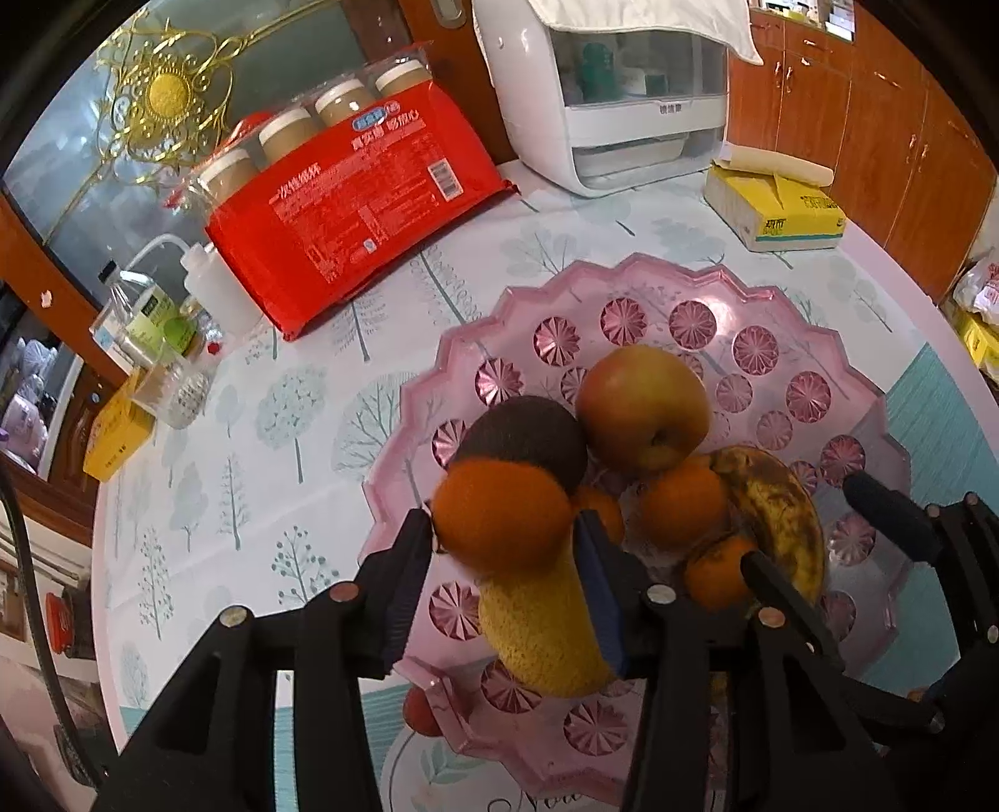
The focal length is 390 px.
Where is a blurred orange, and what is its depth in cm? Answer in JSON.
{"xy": [503, 516], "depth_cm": 10.5}
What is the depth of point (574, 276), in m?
0.209
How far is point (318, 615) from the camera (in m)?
0.066
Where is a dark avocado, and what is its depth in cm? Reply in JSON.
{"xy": [525, 438], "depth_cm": 15.9}
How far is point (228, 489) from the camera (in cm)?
28.0
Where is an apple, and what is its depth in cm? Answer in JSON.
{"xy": [644, 406], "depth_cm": 16.2}
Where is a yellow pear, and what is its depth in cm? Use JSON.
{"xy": [544, 631], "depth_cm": 11.4}
